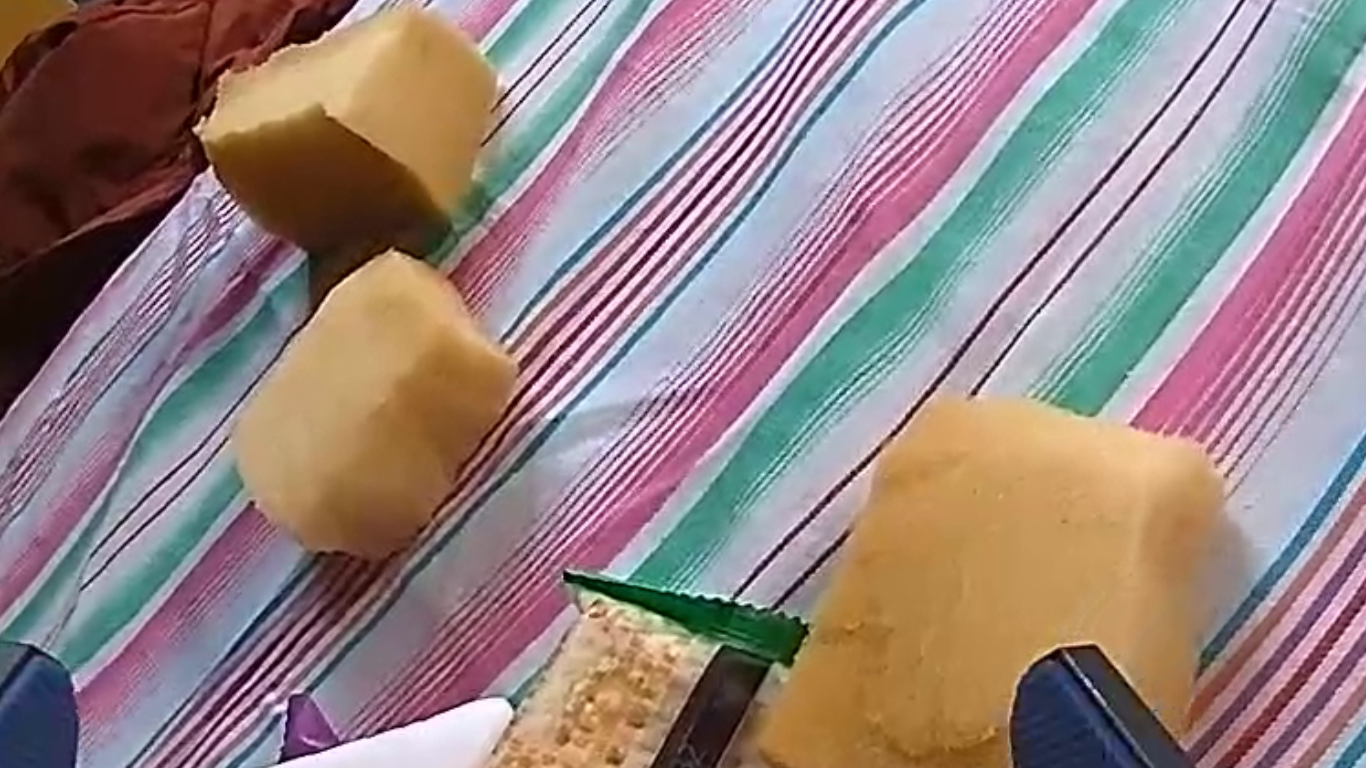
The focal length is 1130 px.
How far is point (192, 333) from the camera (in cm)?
38.7
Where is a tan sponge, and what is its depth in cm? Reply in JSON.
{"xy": [348, 143], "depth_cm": 31.5}
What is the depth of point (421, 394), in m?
0.265
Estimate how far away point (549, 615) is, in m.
0.246
